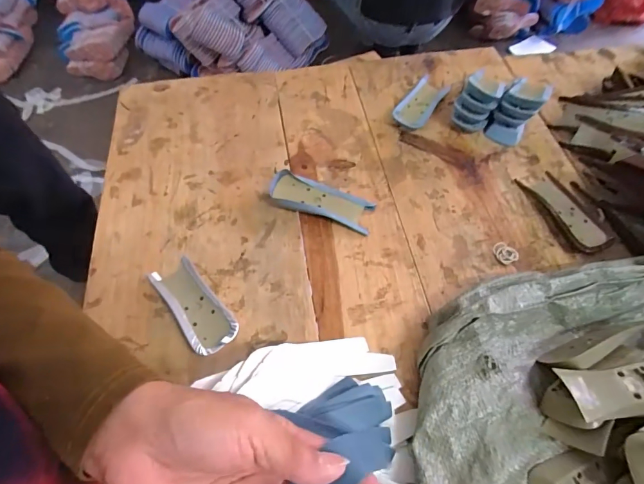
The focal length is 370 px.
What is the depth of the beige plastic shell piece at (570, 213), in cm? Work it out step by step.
Opposite edges: (528, 176), (601, 250)
Real span ~ 12.3 cm
Span in pixels = sqrt((601 - 528)**2 + (250 - 176)**2) = 104 px
Distance = focal length * real span / span in pixels = 370 * 12.3 / 104 = 43.8 cm
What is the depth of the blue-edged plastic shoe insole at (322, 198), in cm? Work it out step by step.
Opposite edges: (268, 194), (368, 232)
Real span ~ 12.9 cm
Span in pixels = sqrt((368 - 268)**2 + (232 - 194)**2) = 107 px
Distance = focal length * real span / span in pixels = 370 * 12.9 / 107 = 44.6 cm
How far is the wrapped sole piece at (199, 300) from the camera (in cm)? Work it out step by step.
Opposite edges: (154, 272), (210, 355)
Real span ~ 10.3 cm
Span in pixels = sqrt((210 - 154)**2 + (355 - 272)**2) = 100 px
Distance = focal length * real span / span in pixels = 370 * 10.3 / 100 = 38.1 cm
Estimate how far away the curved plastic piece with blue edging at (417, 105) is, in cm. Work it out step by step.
Opposite edges: (429, 76), (395, 122)
Real span ~ 8.4 cm
Span in pixels = sqrt((429 - 395)**2 + (122 - 76)**2) = 57 px
Distance = focal length * real span / span in pixels = 370 * 8.4 / 57 = 54.5 cm
